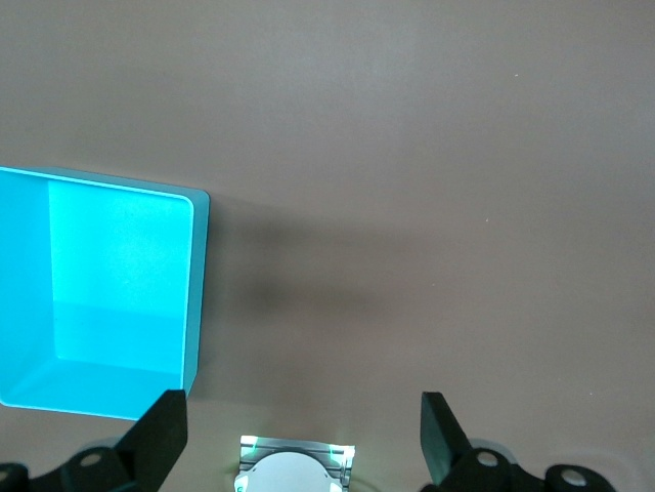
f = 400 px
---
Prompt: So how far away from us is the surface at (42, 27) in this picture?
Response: 49.0 centimetres

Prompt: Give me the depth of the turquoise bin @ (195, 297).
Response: 54.2 centimetres

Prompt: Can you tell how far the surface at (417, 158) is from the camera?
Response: 54.3 centimetres

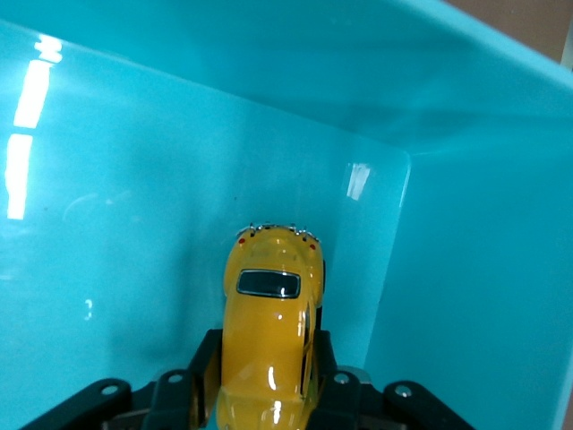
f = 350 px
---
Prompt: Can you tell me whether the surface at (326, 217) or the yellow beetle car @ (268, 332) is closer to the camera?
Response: the yellow beetle car @ (268, 332)

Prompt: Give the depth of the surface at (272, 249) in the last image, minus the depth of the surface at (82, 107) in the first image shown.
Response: -36.7 centimetres

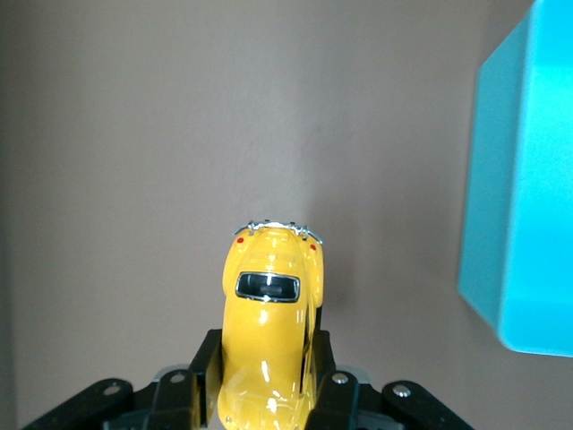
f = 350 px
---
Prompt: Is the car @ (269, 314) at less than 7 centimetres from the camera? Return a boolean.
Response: false

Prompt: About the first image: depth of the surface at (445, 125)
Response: 53.1 centimetres

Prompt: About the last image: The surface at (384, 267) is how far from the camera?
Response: 32.2 centimetres

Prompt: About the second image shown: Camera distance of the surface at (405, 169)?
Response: 20.7 centimetres

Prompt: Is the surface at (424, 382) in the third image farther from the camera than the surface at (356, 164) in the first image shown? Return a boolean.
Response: false

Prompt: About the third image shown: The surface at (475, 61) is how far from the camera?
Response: 30.6 centimetres

